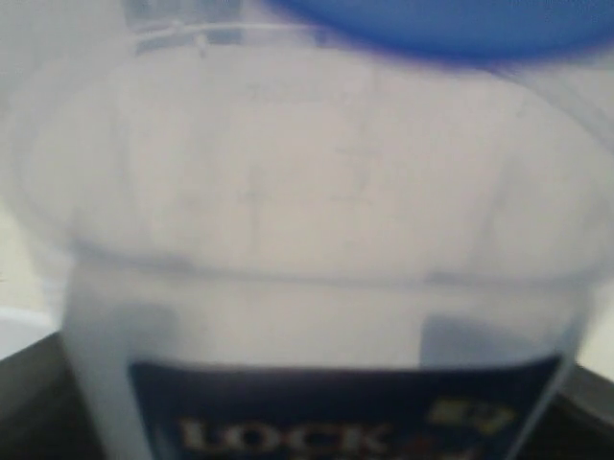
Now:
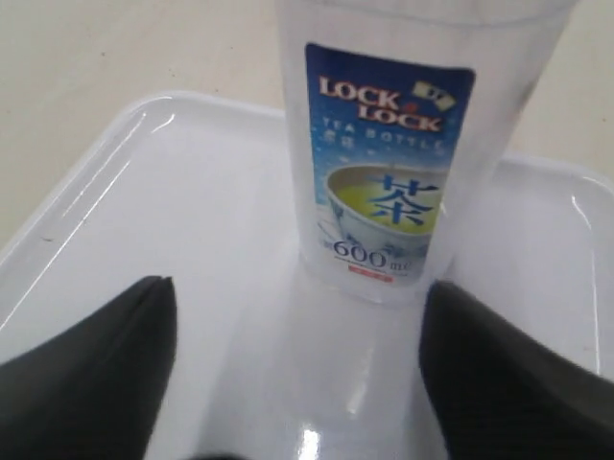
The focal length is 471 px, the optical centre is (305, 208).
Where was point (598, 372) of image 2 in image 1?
out of view
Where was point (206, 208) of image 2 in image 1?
out of view
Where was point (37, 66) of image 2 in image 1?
out of view
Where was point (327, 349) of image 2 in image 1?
out of view
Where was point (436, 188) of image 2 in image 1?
out of view
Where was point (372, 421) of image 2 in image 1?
out of view
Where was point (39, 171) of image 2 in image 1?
out of view
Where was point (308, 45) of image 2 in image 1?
moved
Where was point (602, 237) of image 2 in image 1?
out of view
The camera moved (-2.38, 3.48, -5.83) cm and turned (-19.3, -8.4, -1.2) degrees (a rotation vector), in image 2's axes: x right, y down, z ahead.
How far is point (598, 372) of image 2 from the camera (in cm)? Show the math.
Same point in image 1: out of view, so can't triangulate
Estimated depth ≈ 17.4 cm
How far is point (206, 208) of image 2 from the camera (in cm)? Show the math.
Same point in image 1: out of view, so can't triangulate
Estimated depth ≈ 22.9 cm
